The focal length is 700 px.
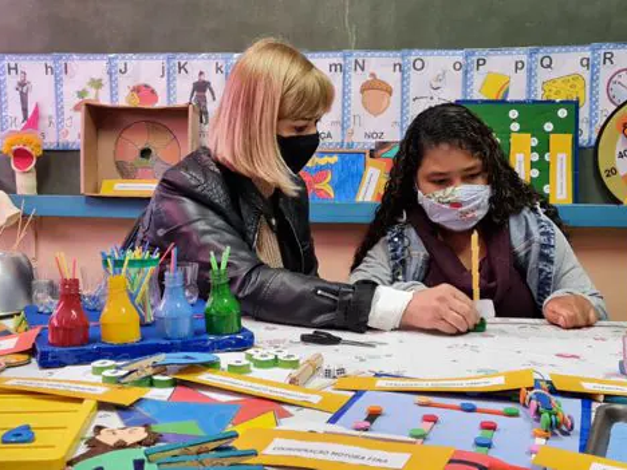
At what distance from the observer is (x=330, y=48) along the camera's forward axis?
244 centimetres

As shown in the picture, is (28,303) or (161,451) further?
(28,303)

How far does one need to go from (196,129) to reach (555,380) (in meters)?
1.90

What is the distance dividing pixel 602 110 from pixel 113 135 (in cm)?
173

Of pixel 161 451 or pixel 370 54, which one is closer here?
pixel 161 451

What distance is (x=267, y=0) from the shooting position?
2.47 metres

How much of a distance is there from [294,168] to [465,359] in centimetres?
69

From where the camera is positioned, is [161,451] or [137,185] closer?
[161,451]

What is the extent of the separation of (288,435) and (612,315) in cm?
194

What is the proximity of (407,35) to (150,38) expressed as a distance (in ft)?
3.07

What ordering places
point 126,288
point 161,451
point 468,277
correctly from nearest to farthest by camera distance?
point 161,451 → point 126,288 → point 468,277

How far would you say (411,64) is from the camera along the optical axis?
238 centimetres

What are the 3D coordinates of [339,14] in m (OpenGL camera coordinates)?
(0.09, 0.76, -2.41)

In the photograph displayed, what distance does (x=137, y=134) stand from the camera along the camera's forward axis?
261cm

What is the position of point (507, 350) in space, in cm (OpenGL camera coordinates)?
(30, -18, -109)

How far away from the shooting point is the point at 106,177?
2631mm

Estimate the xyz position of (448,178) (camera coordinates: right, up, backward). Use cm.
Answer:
(31, 13, -160)

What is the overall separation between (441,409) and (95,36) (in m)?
2.28

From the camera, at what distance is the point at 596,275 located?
2319mm

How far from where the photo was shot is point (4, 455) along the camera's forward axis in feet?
2.09

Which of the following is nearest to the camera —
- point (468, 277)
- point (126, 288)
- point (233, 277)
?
point (126, 288)

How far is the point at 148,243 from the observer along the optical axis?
4.55ft

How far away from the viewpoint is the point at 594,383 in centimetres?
85
